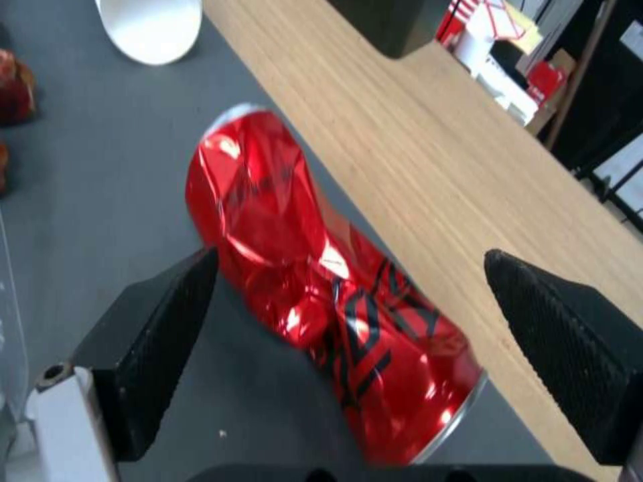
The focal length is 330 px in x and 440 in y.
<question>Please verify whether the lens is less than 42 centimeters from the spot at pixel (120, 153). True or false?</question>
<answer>true</answer>
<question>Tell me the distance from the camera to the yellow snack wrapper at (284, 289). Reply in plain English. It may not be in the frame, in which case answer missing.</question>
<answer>missing</answer>
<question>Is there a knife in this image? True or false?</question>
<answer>false</answer>
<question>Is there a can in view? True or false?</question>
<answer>true</answer>
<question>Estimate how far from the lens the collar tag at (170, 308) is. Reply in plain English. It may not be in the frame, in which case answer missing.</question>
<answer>missing</answer>
